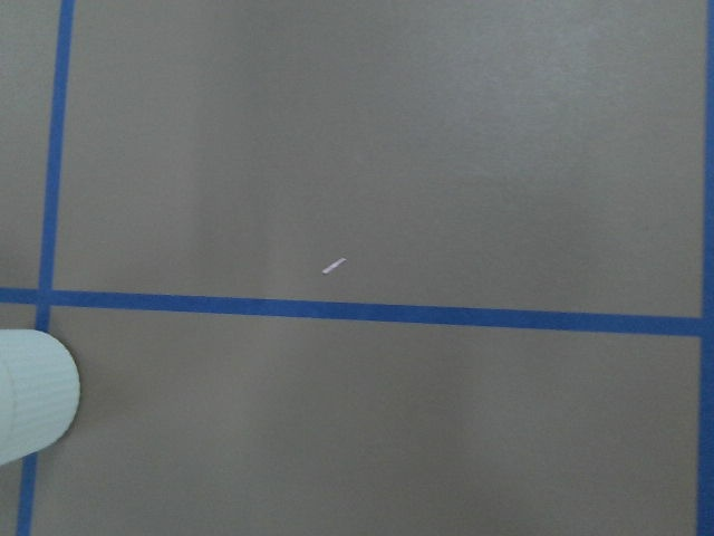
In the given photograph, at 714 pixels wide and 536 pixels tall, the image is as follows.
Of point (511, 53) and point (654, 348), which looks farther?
point (511, 53)

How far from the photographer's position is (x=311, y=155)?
1.020 feet

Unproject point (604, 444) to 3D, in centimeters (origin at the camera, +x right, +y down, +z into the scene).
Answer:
(13.2, 9.6, 27.6)

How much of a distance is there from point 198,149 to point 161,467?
0.196 meters

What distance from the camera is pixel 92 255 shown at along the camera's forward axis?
1.077 feet

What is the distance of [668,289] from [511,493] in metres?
0.139

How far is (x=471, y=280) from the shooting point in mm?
292

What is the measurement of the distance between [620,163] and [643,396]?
0.416ft

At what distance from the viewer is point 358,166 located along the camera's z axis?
0.306 metres

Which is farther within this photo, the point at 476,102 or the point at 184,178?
the point at 184,178

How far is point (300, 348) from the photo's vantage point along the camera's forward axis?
30.4 centimetres

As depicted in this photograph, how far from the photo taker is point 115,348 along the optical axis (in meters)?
0.322

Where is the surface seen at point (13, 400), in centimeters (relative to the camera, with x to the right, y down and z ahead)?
(-17.9, 7.0, 26.7)

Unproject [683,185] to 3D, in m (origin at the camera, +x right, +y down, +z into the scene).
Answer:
(0.176, -0.043, 0.278)

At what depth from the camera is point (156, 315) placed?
1.047 ft

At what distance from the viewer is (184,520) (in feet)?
1.010

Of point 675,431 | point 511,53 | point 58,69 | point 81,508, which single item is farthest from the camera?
point 58,69

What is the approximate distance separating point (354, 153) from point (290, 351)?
12.3 centimetres

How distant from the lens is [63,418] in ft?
1.005

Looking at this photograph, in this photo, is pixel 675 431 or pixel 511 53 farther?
pixel 511 53

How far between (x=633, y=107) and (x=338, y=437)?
24.8 centimetres

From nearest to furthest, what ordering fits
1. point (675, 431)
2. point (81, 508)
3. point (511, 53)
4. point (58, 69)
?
1. point (675, 431)
2. point (511, 53)
3. point (81, 508)
4. point (58, 69)

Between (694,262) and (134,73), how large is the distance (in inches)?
13.82
